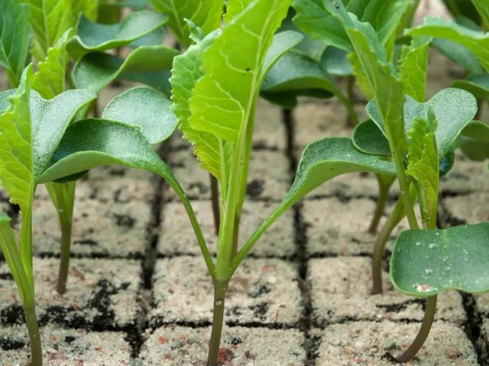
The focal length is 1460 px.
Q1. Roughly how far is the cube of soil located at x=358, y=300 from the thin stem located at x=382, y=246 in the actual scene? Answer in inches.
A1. 0.7 inches.

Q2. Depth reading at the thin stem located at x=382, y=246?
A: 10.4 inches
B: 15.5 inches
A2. B

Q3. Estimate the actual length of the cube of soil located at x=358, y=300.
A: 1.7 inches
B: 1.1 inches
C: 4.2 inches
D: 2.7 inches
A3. A

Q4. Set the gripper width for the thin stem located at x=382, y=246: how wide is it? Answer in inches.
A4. 0.1 inches.

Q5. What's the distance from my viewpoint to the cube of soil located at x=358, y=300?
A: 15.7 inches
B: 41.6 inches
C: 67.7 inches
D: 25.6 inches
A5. A

